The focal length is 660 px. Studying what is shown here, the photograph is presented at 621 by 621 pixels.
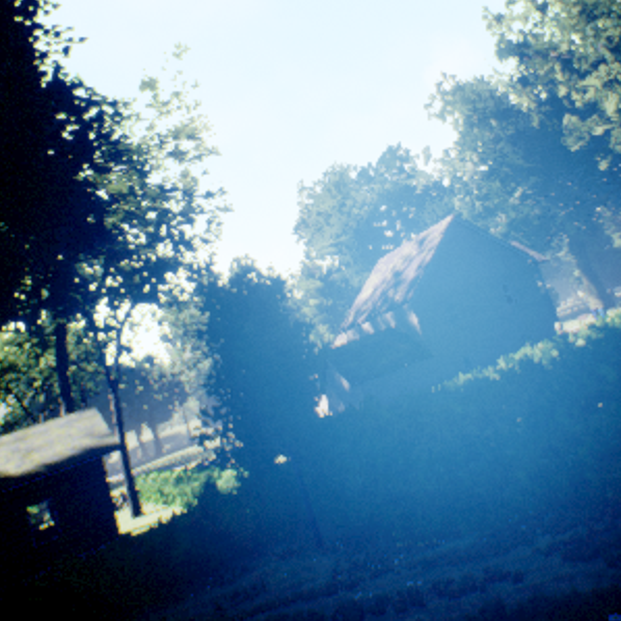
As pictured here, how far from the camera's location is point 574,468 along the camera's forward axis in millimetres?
11201

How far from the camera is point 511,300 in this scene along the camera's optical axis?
4886cm

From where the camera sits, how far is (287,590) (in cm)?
1733

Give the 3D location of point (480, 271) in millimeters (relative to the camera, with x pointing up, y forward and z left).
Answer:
(2753, 43587, -11410)

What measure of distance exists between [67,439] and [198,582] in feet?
40.8

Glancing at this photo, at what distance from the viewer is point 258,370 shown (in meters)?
19.7

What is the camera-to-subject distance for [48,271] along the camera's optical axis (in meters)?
25.6

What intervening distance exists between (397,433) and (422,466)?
109cm

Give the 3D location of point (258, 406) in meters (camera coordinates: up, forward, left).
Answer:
(-2.59, 20.40, 1.41)

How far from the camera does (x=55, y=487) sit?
29.9 metres

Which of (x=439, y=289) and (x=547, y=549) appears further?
(x=439, y=289)

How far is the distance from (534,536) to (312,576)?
9.81 metres

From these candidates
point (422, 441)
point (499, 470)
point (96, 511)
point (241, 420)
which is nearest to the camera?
point (499, 470)

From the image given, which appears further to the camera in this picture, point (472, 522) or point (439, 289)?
point (439, 289)

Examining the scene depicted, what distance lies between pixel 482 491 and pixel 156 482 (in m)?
38.8

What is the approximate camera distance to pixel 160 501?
158ft

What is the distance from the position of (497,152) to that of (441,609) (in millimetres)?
74242

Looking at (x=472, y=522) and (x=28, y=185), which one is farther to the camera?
(x=28, y=185)

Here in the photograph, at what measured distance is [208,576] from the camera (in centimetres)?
2243

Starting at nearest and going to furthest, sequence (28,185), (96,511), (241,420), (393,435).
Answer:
(393,435) → (241,420) → (28,185) → (96,511)

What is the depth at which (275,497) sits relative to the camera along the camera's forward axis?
2462cm

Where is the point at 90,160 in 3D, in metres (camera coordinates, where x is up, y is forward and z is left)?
(5.94, 26.11, 8.45)

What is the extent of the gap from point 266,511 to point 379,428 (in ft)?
25.1
